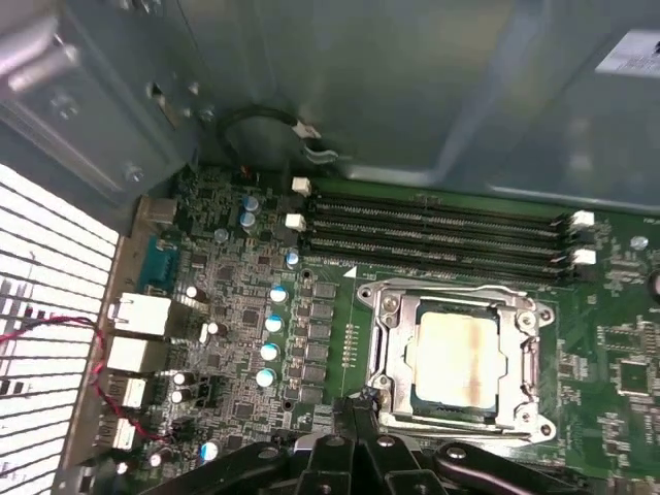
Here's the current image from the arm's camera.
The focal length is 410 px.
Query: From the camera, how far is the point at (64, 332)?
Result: 15.6 cm.
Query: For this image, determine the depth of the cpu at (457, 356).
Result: 20.1 cm.
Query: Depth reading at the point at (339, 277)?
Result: 21.9 cm.
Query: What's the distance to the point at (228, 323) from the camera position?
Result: 21.3 cm.
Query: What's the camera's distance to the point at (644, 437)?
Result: 19.9 cm.
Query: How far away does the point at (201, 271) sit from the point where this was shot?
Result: 22.0 cm.
